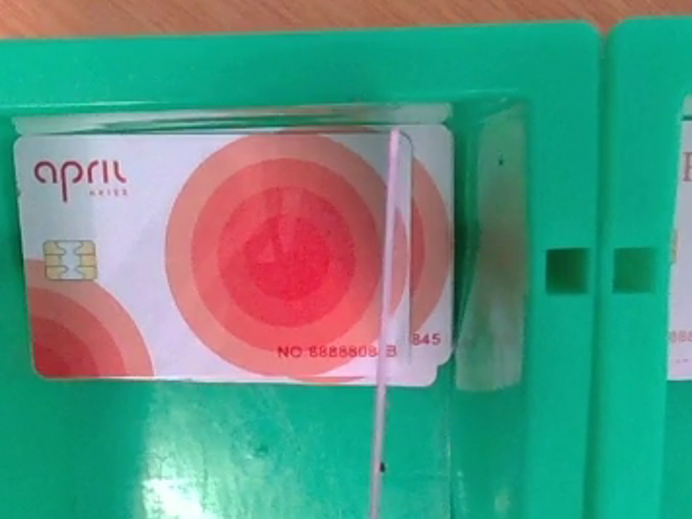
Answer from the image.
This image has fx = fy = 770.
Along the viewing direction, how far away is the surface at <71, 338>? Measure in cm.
Somewhere near 17.2 centimetres.
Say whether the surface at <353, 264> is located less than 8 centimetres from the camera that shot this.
Nope.
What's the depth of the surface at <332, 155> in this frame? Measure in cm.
The camera is 16.6 centimetres from the surface at <332, 155>.
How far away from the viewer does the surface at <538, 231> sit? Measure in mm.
That's 111 millimetres.
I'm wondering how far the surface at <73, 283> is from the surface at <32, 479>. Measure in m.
0.045 metres
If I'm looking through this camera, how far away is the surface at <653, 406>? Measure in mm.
Its depth is about 113 millimetres.
